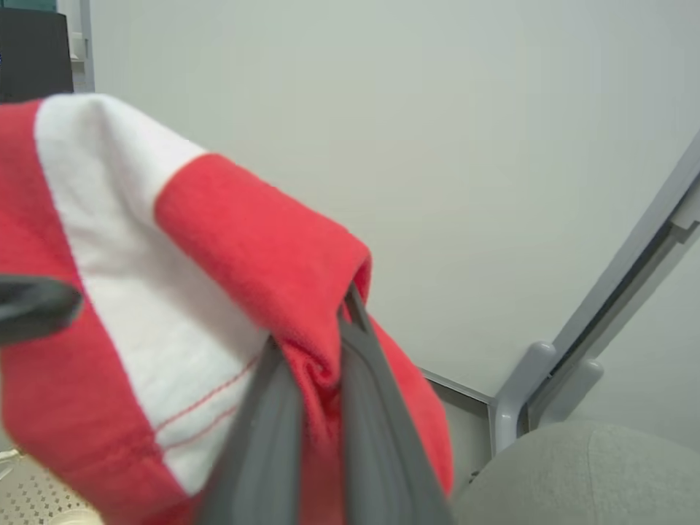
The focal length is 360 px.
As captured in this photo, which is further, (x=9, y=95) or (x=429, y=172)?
(x=9, y=95)

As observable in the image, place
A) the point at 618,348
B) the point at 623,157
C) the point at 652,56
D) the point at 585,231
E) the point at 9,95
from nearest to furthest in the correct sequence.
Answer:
the point at 652,56 < the point at 623,157 < the point at 585,231 < the point at 618,348 < the point at 9,95

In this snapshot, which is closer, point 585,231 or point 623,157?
point 623,157

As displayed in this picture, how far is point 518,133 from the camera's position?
0.50 m

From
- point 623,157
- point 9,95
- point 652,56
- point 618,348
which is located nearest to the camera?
point 652,56

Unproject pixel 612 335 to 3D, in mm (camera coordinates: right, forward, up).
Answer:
(423, 589, -117)

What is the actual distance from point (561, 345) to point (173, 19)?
861 mm

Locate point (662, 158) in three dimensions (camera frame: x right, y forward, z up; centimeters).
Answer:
(40.0, 46.4, 13.3)

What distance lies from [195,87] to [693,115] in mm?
727

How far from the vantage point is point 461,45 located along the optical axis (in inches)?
18.64

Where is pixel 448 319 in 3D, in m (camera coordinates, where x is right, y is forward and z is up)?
(0.179, 0.665, -0.104)

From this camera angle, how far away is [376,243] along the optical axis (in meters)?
0.64

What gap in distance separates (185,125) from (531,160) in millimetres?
591

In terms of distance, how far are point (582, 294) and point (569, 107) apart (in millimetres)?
283

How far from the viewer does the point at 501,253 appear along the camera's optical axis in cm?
58.1

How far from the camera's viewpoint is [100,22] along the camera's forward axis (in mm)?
606

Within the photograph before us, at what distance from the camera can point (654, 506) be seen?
28.3cm

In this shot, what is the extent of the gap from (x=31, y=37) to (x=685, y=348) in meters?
2.35

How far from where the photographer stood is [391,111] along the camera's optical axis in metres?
0.54

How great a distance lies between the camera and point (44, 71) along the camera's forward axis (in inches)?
59.68

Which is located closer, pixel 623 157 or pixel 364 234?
pixel 623 157

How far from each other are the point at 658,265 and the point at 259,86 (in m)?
0.66

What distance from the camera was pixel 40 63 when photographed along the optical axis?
1.48m
